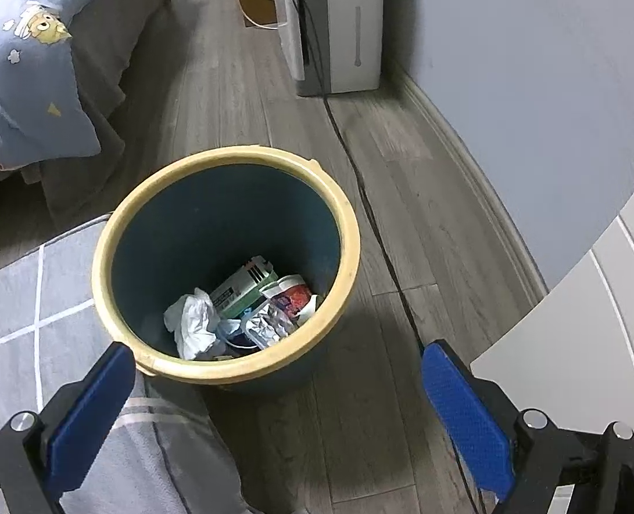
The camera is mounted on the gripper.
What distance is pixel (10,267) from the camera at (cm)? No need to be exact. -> Close to 34cm.
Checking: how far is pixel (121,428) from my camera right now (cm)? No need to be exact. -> Looks like 25cm.
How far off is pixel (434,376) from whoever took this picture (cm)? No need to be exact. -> Looks like 10cm.
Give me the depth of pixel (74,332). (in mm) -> Depth: 296mm.
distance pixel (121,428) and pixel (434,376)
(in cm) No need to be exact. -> My estimate is 27cm.
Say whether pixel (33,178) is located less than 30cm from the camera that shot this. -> No
